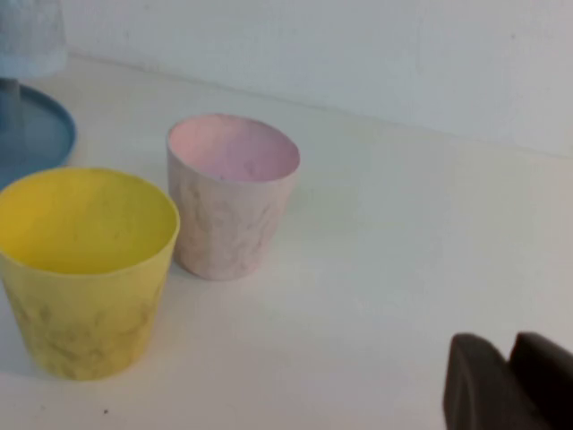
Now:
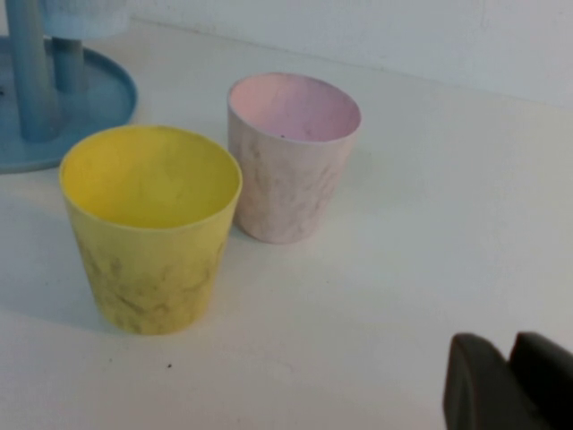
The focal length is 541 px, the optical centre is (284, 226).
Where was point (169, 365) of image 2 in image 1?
[106, 411]
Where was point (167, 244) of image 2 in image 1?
[101, 289]
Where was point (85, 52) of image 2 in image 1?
[21, 89]
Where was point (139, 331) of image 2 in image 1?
[73, 376]
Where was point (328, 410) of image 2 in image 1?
out of view
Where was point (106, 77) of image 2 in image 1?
[44, 113]
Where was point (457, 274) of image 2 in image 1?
[395, 308]
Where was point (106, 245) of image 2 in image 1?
[35, 292]
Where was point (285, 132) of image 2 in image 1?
[225, 170]
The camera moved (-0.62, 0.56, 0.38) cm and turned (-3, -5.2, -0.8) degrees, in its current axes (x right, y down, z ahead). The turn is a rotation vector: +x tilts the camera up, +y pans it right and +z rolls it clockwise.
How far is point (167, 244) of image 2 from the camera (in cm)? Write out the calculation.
In image 1: (101, 289)
Lens distortion: small
With the camera's turn undone = (101, 289) rotated by (3, 5.2, 0.8) degrees = (154, 257)
Parallax in x = 154 - 167 = -13 px
Pixels from centre = 154 - 284 = -130 px
Depth = (focal length * move right - pixels from centre * move ahead) / parallax = (541 * (-0.62) - (-130) * 0.38) / (-13) = (-335.42 - (-49.4)) / (-13) = -286.02 / (-13) = 22.0 cm
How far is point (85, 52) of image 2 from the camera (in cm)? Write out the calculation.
In image 1: (21, 89)
Lens distortion: small
With the camera's turn undone = (21, 89) rotated by (3, 5.2, 0.8) degrees = (78, 61)
Parallax in y = 61 - 52 = 9 px, too small to triangulate
Estimated depth: about 48.5 cm
